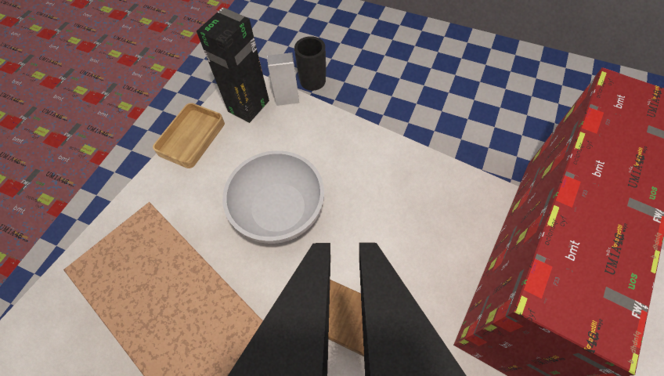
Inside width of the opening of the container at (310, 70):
2.7 cm
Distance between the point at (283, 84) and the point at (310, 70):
3.5 cm
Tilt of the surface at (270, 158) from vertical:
11°
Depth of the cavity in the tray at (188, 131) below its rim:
1.1 cm
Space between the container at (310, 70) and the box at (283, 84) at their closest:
0.9 cm
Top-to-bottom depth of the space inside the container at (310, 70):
4.6 cm
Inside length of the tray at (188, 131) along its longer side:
6.8 cm
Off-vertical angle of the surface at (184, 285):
90°
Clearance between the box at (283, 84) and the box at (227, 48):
0.8 cm
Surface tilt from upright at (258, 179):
43°
